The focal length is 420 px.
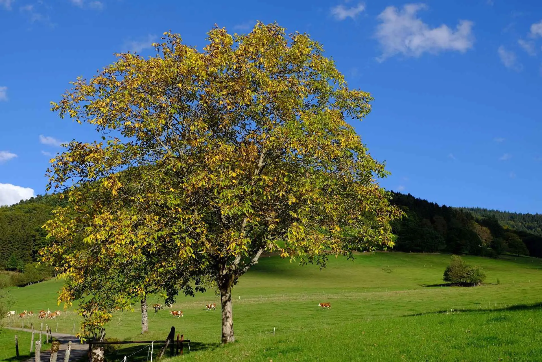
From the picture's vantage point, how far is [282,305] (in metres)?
64.8

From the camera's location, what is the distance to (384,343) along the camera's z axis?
60.7 feet

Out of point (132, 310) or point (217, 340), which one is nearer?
point (132, 310)

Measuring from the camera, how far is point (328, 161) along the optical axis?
20.9 meters

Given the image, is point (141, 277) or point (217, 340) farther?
point (217, 340)

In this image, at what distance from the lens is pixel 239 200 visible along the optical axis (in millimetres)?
19609

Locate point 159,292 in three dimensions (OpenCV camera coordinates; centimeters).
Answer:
(-630, 629, 2347)

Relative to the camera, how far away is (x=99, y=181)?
66.5 feet

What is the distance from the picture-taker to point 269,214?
20.9 meters

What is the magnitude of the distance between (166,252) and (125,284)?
98.9 inches

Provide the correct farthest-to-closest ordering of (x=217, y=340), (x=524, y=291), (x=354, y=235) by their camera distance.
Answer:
(x=524, y=291) > (x=217, y=340) > (x=354, y=235)

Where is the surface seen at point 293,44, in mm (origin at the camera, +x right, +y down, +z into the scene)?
(1272, -7803, 23859)

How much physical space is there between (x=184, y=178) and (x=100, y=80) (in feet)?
23.8

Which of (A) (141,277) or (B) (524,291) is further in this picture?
(B) (524,291)

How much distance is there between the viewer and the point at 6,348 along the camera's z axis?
44.1m

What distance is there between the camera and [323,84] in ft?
78.6

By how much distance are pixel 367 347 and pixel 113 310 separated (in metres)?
12.9

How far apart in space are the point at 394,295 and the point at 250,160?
57.9m

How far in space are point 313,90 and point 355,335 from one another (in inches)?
537

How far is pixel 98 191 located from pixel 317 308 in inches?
1784

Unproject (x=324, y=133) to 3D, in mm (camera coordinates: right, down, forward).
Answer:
(2703, -2418, 21000)

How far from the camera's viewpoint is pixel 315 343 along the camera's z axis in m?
19.8

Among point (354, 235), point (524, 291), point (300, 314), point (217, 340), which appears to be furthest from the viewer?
point (524, 291)
